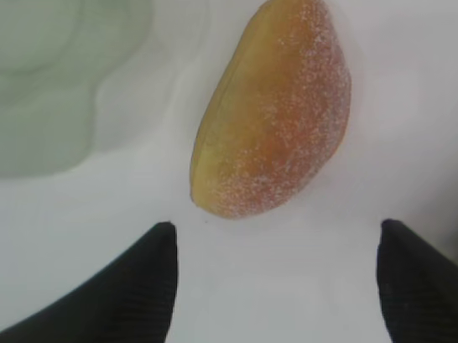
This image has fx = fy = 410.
[request] In the tool frame, what's the up/down move from the current aim to the bread @ (x=277, y=106) in centimeters?
[reply] 2.5 cm up
[request] How far must the jaws travel forward to reach the level of the bread @ (x=277, y=106) in centimeters?
[reply] 6.6 cm
